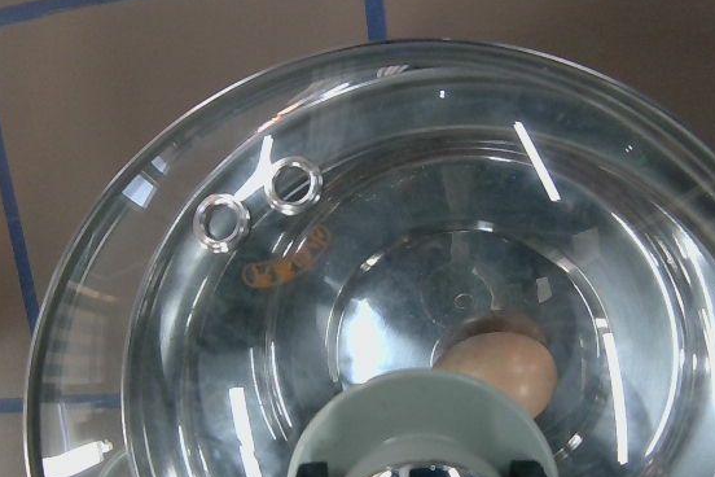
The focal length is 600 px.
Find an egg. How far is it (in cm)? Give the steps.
Pixel: (513, 362)
Edges: (462, 341), (554, 388)
Span in the image = √((554 − 462)² + (388 − 341)²) = 103 px
Real span ≈ 4.3 cm
Distance = focal length × real span ÷ span in the image = 600 × 4.3 ÷ 103 = 25.0 cm
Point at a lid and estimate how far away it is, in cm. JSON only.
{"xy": [365, 206], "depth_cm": 22.6}
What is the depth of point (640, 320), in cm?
22.2
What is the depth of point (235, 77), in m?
0.327
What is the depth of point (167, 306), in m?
0.216
